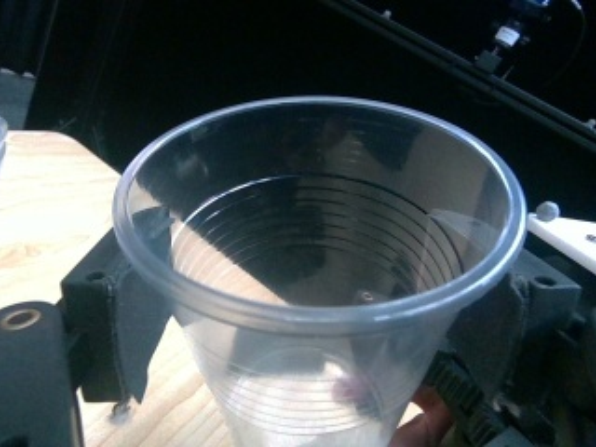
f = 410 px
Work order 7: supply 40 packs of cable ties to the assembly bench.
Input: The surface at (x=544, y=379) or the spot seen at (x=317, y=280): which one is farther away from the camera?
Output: The spot seen at (x=317, y=280)
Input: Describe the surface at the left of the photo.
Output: It is a light wood-grain tabletop.
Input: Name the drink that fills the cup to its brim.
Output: None; the cup isn't full.
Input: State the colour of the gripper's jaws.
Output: Black.
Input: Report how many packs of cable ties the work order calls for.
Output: The work order calls for 40 packs of cable ties.
